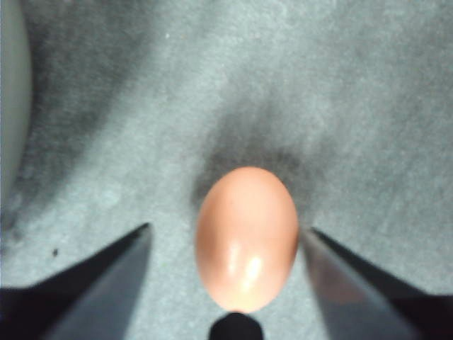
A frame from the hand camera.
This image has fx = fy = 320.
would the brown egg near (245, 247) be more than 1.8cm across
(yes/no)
Yes.
